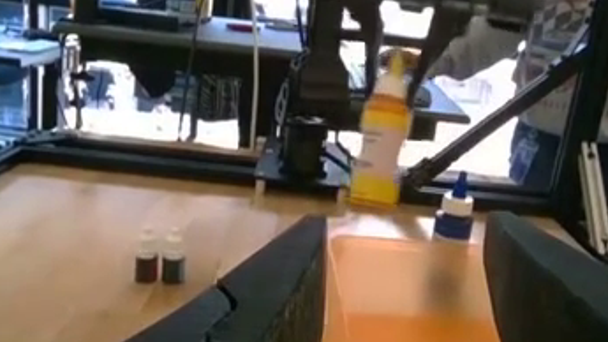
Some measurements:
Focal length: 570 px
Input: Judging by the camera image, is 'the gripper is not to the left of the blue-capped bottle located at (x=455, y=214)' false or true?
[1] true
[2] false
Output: [2]
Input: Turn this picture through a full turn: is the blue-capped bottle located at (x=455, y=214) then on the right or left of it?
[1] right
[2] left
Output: [1]
